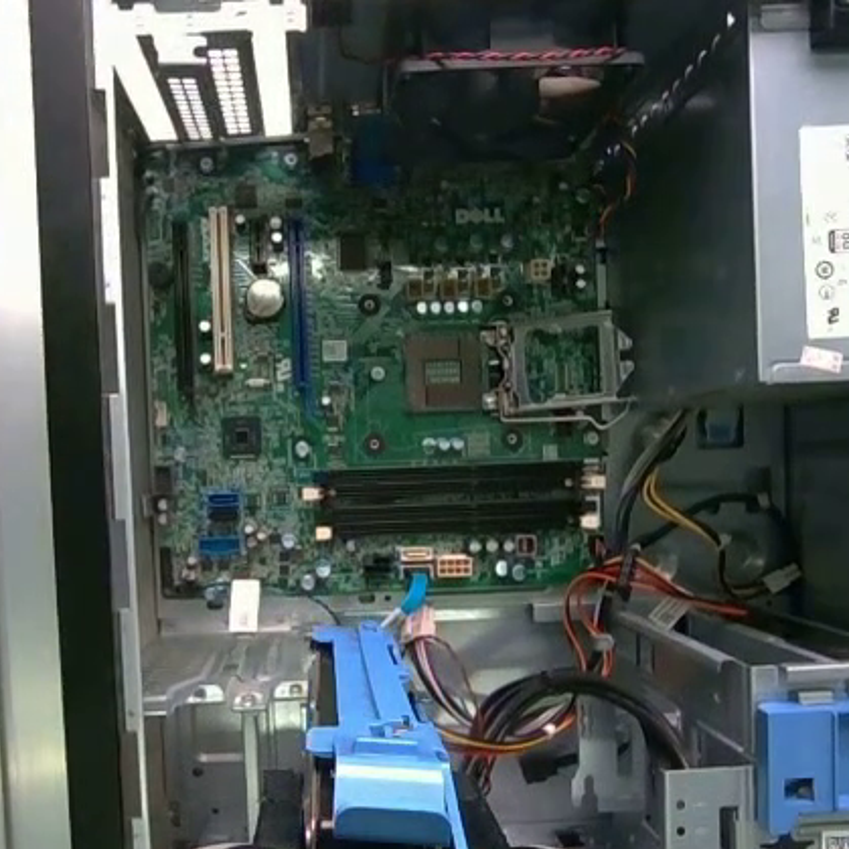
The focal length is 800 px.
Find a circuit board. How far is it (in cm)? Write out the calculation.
Pixel: (335, 454)
Edges: (374, 188), (379, 589)
Span in pixels = √((379 - 374)² + (589 - 188)²) = 401 px
True span ≈ 21.8 cm
Distance = focal length · true span / span in pixels = 800 · 21.8 / 401 = 43.5 cm
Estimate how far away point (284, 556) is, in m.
0.436
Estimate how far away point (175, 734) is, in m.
0.454
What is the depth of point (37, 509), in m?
0.455
